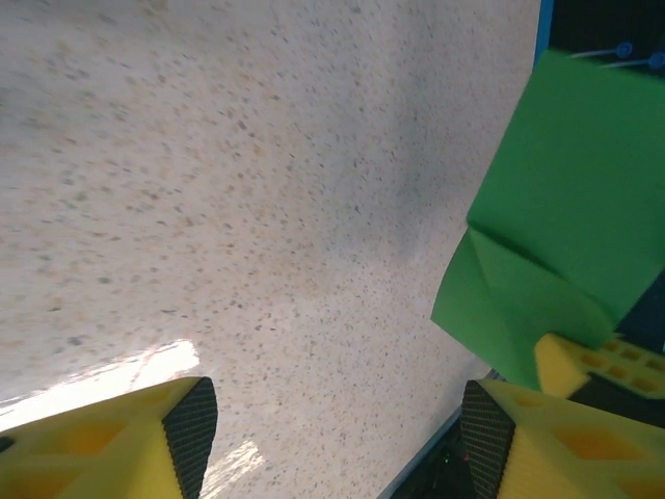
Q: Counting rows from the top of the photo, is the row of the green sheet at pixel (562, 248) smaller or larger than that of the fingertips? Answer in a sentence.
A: The row number is smaller for the green sheet at pixel (562, 248).
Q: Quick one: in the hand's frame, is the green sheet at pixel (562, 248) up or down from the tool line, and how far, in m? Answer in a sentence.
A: Move 0.025 metres down.
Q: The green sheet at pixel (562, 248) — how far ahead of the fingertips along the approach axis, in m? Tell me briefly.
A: 0.127 metres from the fingertips.
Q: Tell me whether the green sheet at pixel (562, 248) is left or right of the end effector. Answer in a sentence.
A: It's right for the green sheet at pixel (562, 248).
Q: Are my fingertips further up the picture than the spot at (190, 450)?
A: Yes.
